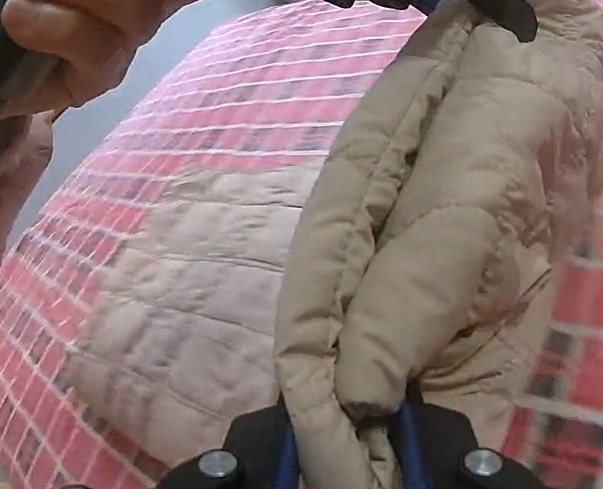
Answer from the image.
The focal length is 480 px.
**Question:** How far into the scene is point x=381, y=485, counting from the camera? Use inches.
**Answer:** 3.8 in, roughly.

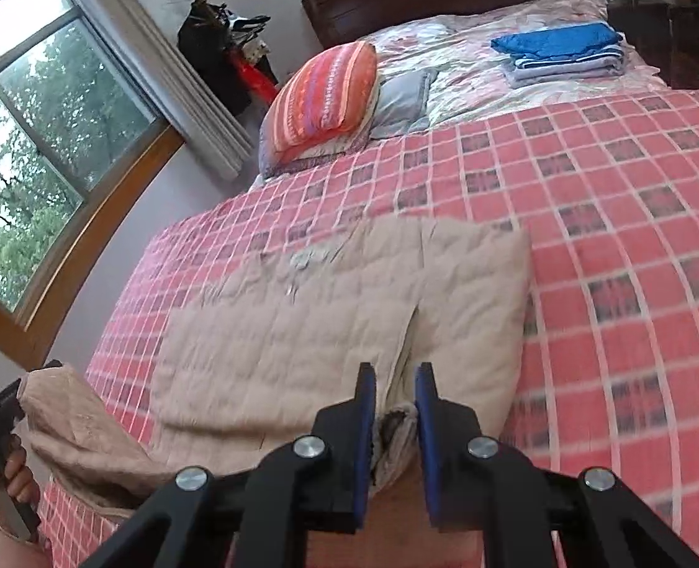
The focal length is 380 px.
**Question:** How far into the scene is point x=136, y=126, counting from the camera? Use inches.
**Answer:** 70.1 in, roughly.

